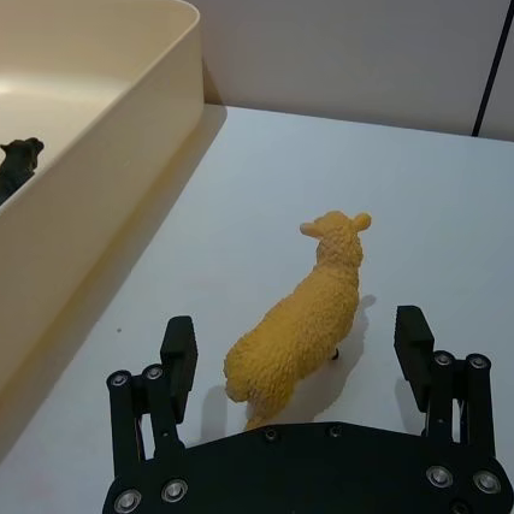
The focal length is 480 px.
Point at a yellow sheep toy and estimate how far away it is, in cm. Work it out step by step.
Location: (303, 314)
Endpoints: (250, 408), (363, 213)
Size in pixels = √((363 − 250)² + (408 − 213)²) = 225 px
True size ≈ 8.8 cm
Depth = focal length × true size / size in pixels = 480 × 8.8 / 225 = 18.8 cm
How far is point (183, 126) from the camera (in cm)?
32.7
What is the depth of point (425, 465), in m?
0.106
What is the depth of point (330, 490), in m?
0.101
